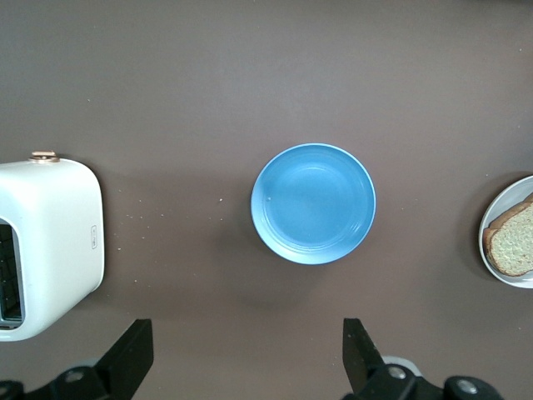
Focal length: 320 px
The approach-axis offset between the TCP and the glossy blue plate seen at (313, 202) is 37.4 cm.
Getting the TCP in line with the glossy blue plate seen at (313, 202) takes 8.3 cm to the right and 3.1 cm up.
